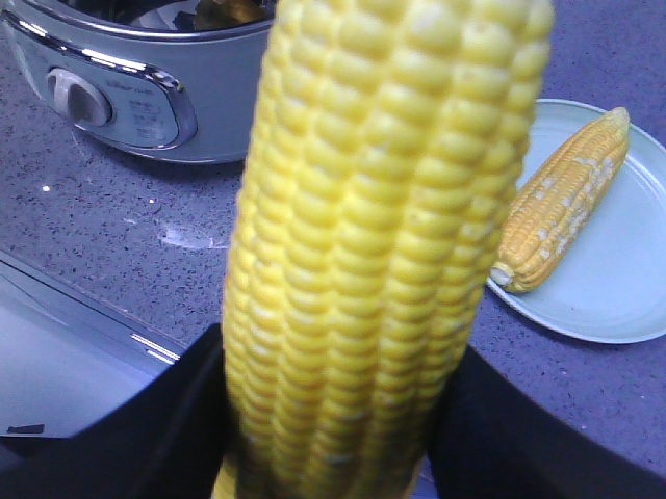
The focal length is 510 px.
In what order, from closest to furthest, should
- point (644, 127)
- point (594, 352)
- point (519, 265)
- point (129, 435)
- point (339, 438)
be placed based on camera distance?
point (129, 435)
point (339, 438)
point (519, 265)
point (594, 352)
point (644, 127)

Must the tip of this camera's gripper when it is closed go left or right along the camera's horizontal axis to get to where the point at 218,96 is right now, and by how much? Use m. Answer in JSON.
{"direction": "left", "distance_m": 0.071}

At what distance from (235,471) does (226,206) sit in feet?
1.01

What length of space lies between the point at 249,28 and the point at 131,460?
254 mm

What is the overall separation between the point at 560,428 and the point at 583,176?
316mm

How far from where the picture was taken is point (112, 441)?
0.229 ft

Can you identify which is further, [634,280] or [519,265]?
[634,280]

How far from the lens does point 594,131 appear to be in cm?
37.8

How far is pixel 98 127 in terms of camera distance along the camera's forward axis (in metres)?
0.32

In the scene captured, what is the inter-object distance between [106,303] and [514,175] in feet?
1.05

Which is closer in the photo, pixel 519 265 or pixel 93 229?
pixel 519 265

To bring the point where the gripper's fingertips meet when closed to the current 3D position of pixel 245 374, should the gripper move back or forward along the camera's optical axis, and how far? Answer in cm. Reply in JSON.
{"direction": "back", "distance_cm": 2.9}

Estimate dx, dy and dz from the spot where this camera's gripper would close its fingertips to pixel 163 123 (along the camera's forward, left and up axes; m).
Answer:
(0.188, 0.104, 0.097)

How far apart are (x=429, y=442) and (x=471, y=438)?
1.5 centimetres

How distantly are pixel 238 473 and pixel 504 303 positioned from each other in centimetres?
30.9

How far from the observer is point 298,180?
0.255ft

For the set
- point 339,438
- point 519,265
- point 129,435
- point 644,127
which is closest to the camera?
point 129,435

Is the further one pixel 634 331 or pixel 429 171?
pixel 634 331

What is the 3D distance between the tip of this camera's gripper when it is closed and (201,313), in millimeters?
242

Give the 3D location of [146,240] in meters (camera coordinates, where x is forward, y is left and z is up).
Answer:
(0.362, 0.135, -0.004)

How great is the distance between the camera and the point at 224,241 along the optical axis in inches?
14.43

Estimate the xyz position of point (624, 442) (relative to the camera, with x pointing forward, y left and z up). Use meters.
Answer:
(0.331, -0.183, -0.132)

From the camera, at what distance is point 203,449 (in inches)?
2.68

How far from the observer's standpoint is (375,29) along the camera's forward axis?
0.07m

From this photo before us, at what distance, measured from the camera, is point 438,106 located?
0.231 feet

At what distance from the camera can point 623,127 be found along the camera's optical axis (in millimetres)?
386

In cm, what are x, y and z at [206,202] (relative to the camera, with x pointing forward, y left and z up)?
(37.9, 9.7, 2.5)
